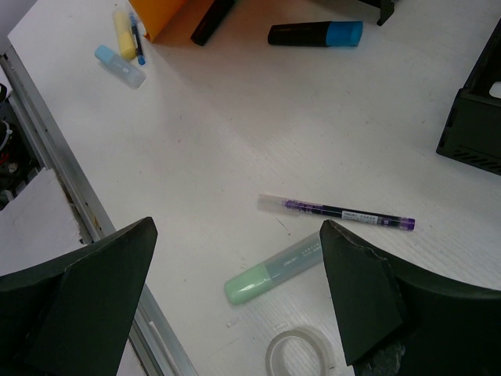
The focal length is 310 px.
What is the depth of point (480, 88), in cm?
25.9
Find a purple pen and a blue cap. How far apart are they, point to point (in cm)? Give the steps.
Purple pen: at (267, 203), depth ≈ 31.1 cm
Blue cap: at (343, 34), depth ≈ 31.5 cm
Offset across the image ≈ 19.1 cm
Depth offset = 31.5 - 31.1 = 0.4 cm
Distance = sqrt(offset across the image^2 + depth offset^2) = sqrt(19.1^2 + 0.4^2) = 19.1 cm
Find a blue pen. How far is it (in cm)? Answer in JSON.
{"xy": [142, 62], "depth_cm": 45.1}
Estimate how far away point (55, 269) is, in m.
0.084
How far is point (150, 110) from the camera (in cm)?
41.8
